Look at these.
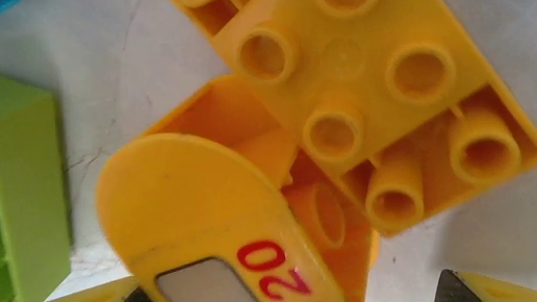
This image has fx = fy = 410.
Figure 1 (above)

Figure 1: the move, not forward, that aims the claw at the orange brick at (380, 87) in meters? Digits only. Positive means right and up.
+0.012, +0.053

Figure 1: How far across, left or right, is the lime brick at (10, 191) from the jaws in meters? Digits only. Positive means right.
-0.067

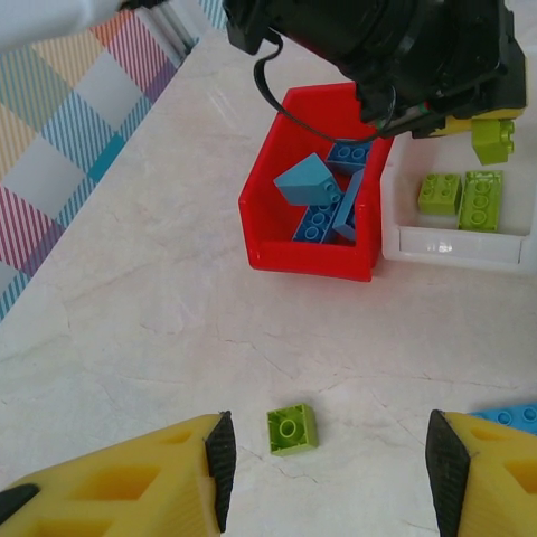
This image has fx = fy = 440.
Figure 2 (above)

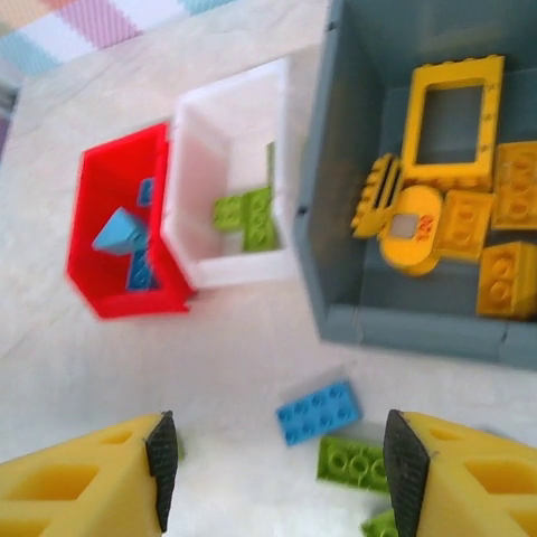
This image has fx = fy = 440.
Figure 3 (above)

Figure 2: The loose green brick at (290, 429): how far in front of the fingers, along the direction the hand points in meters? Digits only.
0.181

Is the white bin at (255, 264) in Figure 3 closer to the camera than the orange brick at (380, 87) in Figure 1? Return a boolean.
False

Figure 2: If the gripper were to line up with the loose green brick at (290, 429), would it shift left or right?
left

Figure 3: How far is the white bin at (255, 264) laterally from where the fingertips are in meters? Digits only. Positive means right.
-0.017

